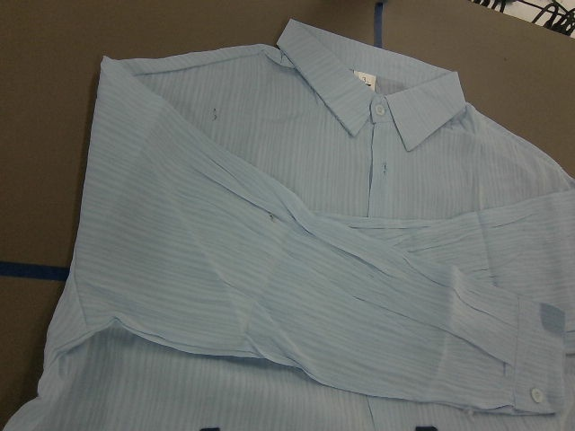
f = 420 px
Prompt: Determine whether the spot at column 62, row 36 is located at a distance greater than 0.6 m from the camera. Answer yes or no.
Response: No

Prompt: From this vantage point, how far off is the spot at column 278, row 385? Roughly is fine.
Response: 0.32 m

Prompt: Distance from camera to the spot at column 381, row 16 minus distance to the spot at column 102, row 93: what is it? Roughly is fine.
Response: 0.14 m

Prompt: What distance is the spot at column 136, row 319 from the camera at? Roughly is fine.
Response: 0.30 m

